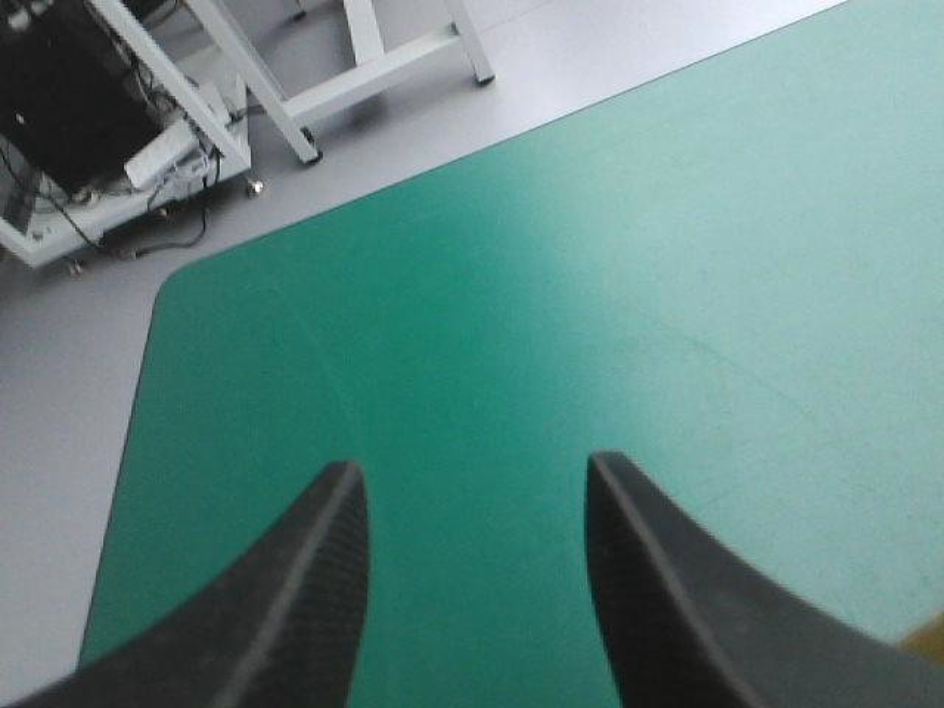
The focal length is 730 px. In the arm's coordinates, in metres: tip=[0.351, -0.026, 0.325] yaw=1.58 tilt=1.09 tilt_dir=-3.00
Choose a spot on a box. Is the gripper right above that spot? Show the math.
Box: at (928, 642)
Going straight down, the gripper lands: below the image
Offset right in the image ≈ 0.123 m
Offset up in the image ≈ 0.034 m
Image right, in the arm's axes = (cos(yaw), sin(yaw)) = (cos(1.58), sin(1.58)) = (-0.009, 1.000)
Image up, in the arm's axes = (-sin(yaw), cos(yaw)) = (-1.000, -0.009)
Move = offset right · image right + offset up · image up = 0.123 · (-0.009, 1.000) + 0.034 · (-1.000, -0.009) = (-0.035, 0.123) m
New position = tip + move = (0.351, -0.026) + (-0.035, 0.123) = (0.316, 0.097) m
Length of the move = √((-0.035)² + 0.123²) = 0.128 m
Lined up (within 0.02 m)? 0.128 ≥ 0.02, so no
